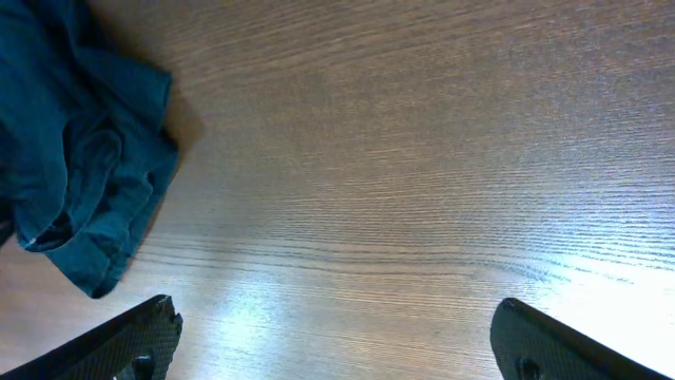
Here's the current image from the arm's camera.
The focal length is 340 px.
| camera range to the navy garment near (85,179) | 338 millimeters |
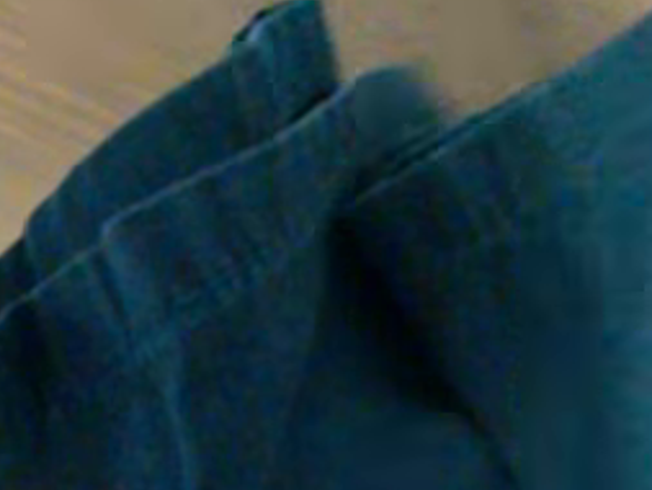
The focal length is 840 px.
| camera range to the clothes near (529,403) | 218 millimeters |
